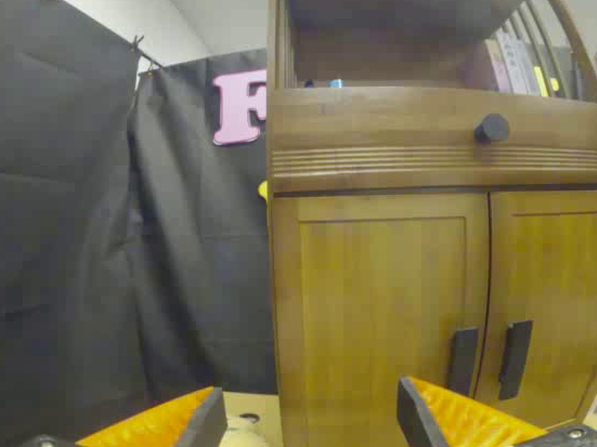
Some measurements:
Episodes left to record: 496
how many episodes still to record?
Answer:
There are 496 episodes left to record.
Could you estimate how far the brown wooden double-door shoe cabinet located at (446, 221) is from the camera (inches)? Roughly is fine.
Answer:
17 inches
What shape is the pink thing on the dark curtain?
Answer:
It's shaped like a capital letter F.
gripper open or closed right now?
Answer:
Open, fingers apart
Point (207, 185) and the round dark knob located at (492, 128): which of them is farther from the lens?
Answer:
point (207, 185)
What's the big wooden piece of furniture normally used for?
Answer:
It's normally used for storing things behind its doors and on its shelves.
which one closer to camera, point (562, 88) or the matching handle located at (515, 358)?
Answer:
the matching handle located at (515, 358)
